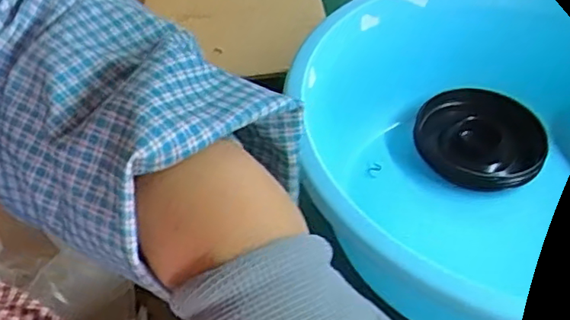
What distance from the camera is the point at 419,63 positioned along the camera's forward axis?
0.629m

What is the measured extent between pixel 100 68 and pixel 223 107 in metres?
0.056

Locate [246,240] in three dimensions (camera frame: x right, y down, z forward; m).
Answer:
(-0.014, 0.029, 0.215)

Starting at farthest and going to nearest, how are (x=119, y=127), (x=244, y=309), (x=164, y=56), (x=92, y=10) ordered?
(x=92, y=10), (x=164, y=56), (x=119, y=127), (x=244, y=309)

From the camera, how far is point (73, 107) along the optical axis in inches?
9.42

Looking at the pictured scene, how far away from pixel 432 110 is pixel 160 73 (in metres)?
0.459

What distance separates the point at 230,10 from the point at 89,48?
772 mm

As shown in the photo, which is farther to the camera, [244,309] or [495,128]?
[495,128]

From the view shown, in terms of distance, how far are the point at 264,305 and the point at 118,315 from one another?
43.3cm

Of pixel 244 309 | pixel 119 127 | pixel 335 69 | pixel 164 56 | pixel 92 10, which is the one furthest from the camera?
pixel 335 69

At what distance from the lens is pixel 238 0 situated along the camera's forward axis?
0.955 metres

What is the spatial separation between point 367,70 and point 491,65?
0.452ft

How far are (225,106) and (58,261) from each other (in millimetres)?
360

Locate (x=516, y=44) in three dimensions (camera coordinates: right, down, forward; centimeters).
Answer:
(23.5, -11.7, 61.4)

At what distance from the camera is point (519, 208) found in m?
0.565

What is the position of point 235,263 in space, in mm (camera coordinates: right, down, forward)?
(-17, 35, 204)

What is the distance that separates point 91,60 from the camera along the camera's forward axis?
252mm

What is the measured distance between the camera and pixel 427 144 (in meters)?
0.635

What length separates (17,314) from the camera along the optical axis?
0.434 meters

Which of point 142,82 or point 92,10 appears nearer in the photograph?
point 142,82

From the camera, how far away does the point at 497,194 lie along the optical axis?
1.904ft

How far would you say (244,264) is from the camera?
203 mm

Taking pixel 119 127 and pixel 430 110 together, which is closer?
pixel 119 127
